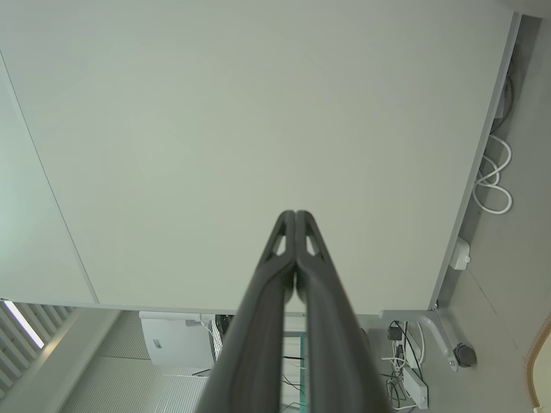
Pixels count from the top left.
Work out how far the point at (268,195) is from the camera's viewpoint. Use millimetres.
770 millimetres.
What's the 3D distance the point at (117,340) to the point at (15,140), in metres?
~2.70 metres
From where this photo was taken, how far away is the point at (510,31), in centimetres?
I'd say 53 centimetres.
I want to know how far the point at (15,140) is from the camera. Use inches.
Depth: 29 inches.
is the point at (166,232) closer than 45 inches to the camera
Yes
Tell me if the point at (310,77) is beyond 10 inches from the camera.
Yes
